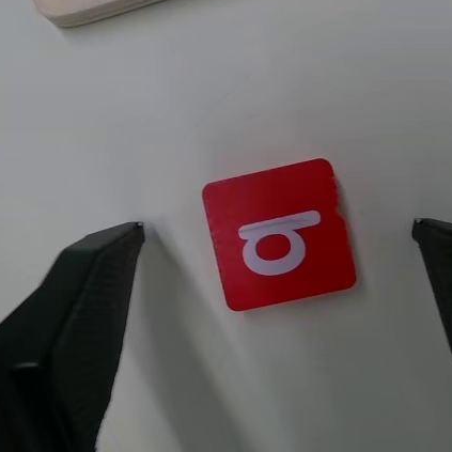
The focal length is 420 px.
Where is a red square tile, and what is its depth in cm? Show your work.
Location: (278, 227)
Opposite edges: (265, 171), (293, 299)
Size in the image = sqrt((293 - 265)^2 + (299 - 171)^2) = 131 px
Physical size: about 3.2 cm
Distance from the camera = focal length * physical size / size in the image = 420 * 3.2 / 131 = 10.3 cm
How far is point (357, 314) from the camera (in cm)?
11.1
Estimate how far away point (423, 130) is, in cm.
11.4
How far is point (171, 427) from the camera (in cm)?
11.4
